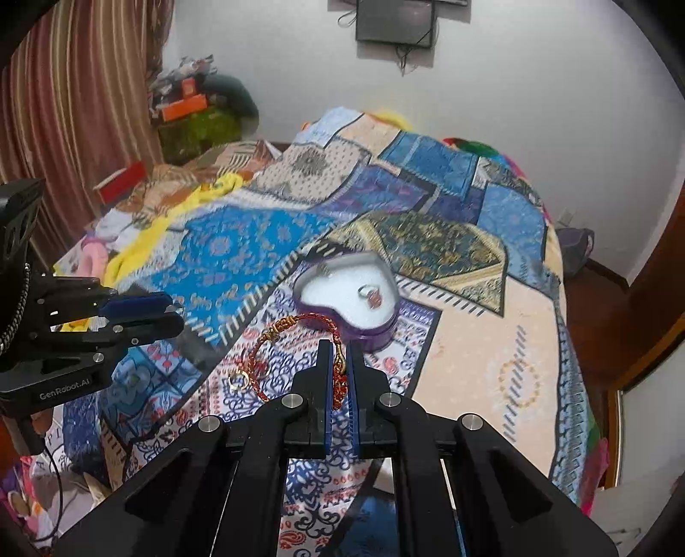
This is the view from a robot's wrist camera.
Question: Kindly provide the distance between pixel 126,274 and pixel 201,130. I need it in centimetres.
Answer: 137.6

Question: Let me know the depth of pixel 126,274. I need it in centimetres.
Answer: 35.6

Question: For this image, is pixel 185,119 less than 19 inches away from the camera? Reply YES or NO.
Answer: NO.

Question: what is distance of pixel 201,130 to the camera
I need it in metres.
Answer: 1.277

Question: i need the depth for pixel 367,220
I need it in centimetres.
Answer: 34.9

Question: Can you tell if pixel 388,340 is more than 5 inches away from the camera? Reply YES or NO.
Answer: YES.

